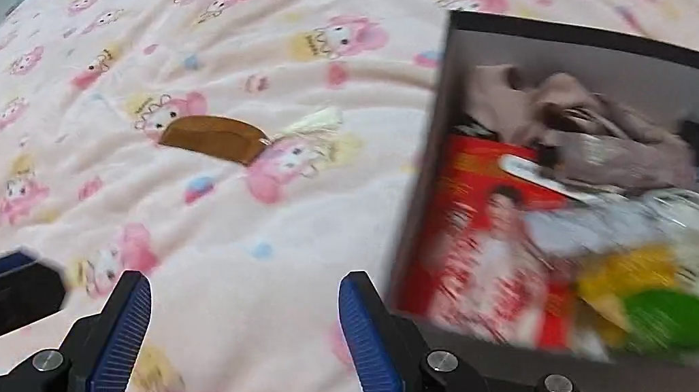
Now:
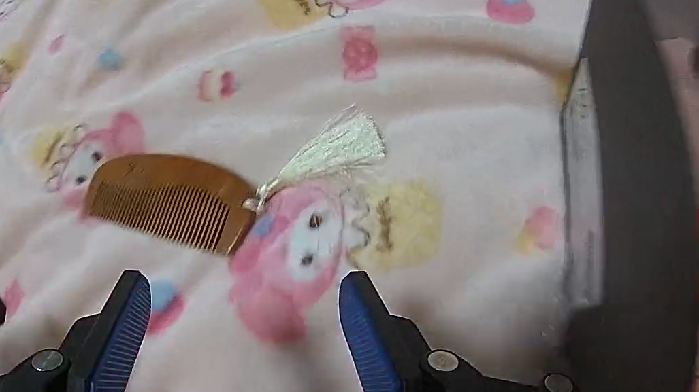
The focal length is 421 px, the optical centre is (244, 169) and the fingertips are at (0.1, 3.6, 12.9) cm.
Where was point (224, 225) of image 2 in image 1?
[246, 150]
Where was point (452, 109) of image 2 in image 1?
[381, 106]
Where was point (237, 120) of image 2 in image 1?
[265, 103]
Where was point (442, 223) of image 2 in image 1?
[361, 153]
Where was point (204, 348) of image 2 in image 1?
[221, 203]
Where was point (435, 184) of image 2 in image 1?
[363, 138]
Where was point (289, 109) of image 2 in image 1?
[294, 100]
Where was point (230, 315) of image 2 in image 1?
[240, 189]
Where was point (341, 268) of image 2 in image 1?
[305, 169]
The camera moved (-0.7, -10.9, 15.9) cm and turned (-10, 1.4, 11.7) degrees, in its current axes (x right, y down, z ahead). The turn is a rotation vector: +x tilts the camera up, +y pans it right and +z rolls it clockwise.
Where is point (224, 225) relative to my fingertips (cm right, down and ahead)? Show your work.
In image 1: (246, 150)
Lens distortion: small
With the camera's turn undone = (246, 150) rotated by (10, -1.4, -11.7) degrees = (224, 77)
Disparity in y = 77 - 225 = -148 px
Pixels from centre = 77 - 169 = -92 px
Depth = (focal length * move down - pixels from centre * move ahead) / disparity = (421 * (-10.9) - (-92) * 15.9) / (-148) = (-4588.9 - (-1462.8)) / (-148) = -3126.1 / (-148) = 21.1 cm
Right of the camera = (x - centre x) * depth / focal length = (224 - 244) * 21.1 / 421 = -1.0 cm
Down from the camera = (y - centre y) * depth / focal length = (225 - 169) * 21.1 / 421 = 2.8 cm
From the fingertips = (right, down, depth) - fingertips = (-1.0, 2.8, 21.1) - (0.1, 3.6, 12.9) = (-1.1, -0.8, 8.2) cm
Is that point where the fingertips would close? no
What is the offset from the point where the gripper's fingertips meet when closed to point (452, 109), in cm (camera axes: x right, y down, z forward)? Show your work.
In image 1: (381, 106)
Lens distortion: large, but it mostly cancels out here
With the camera's turn undone = (381, 106) rotated by (10, -1.4, -11.7) degrees = (352, 2)
Disparity in y = 2 - 109 = -107 px
Pixels from centre = 2 - 169 = -167 px
Depth = (focal length * move down - pixels from centre * move ahead) / disparity = (421 * (-10.9) - (-167) * 15.9) / (-107) = (-4588.9 - (-2655.3)) / (-107) = -1933.6 / (-107) = 18.1 cm
Right of the camera: about 10.0 cm
Down from the camera: about -2.9 cm
From the fingertips = (right, down, depth) - fingertips = (10.0, -2.9, 18.1) - (0.1, 3.6, 12.9) = (9.9, -6.5, 5.2) cm
Is that point where the fingertips would close? no
